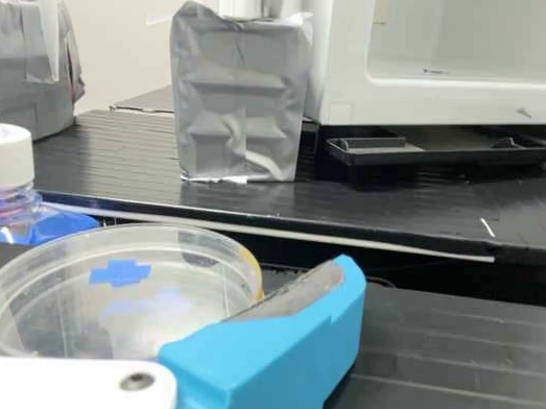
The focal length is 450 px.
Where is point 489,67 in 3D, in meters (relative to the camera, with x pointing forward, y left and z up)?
(0.568, -0.269, 0.171)

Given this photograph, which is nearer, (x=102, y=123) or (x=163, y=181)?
(x=163, y=181)

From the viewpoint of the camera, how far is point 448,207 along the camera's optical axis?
1.021 feet

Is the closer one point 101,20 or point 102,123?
point 102,123

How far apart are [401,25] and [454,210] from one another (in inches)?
16.71

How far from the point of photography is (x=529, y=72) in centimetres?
51.4

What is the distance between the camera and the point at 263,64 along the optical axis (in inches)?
12.34

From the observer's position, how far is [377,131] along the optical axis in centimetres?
38.5

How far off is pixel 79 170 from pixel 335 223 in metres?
0.203

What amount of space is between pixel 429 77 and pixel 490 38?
24.2 cm

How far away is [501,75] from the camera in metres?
0.547

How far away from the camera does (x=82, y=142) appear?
0.425 metres

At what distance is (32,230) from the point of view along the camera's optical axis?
0.834 ft

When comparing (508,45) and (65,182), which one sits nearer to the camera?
(65,182)

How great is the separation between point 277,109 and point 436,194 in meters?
0.133

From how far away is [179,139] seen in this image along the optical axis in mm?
330

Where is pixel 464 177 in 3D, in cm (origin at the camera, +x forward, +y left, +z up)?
(37.2, -15.7, 2.2)
